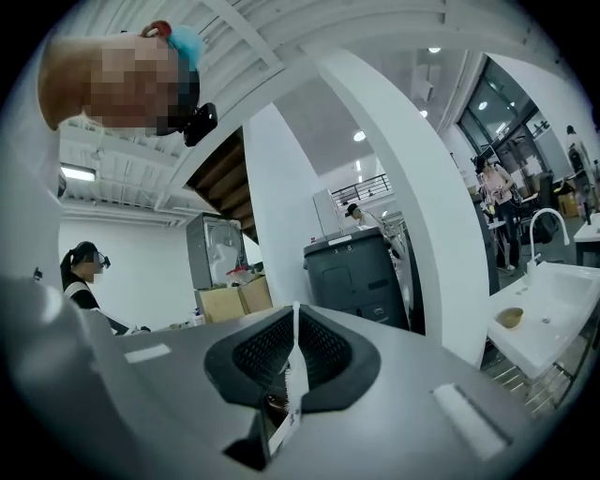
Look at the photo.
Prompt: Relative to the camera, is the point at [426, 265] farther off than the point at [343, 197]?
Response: No.

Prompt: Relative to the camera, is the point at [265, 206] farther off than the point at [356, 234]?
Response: Yes.

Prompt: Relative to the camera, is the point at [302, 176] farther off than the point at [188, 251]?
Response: Yes.

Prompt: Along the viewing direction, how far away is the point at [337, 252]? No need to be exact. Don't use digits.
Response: Thirty-two inches.

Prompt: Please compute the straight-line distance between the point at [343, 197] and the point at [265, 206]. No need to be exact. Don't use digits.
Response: One hundred ninety-eight inches.

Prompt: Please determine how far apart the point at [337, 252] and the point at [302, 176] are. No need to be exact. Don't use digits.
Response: Sixty-one inches.

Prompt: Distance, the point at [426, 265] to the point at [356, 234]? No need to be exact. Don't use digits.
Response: Fifteen inches.

